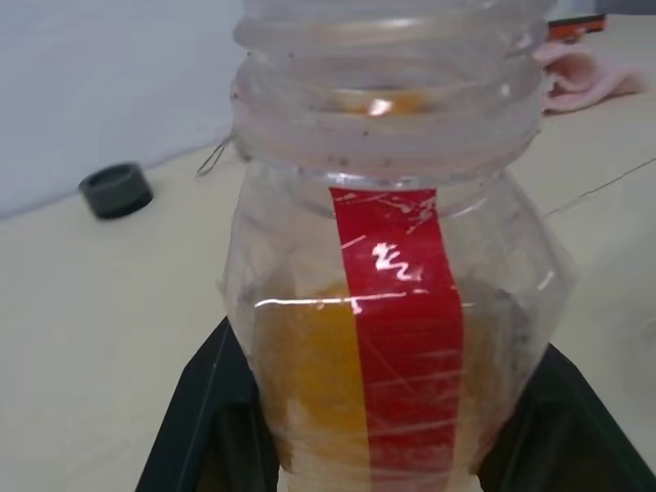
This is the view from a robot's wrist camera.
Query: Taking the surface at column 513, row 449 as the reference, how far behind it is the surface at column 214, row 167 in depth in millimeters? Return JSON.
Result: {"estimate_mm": 411}
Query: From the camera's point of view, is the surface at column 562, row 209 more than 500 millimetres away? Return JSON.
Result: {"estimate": false}
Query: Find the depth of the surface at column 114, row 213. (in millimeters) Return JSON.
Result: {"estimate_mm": 415}
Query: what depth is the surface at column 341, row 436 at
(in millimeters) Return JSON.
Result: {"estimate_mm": 62}
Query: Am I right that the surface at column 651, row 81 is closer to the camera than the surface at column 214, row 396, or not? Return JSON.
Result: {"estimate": false}
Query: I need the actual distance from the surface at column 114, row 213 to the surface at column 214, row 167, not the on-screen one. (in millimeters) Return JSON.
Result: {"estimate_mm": 122}
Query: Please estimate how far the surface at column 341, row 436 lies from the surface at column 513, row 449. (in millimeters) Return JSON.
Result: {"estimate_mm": 28}
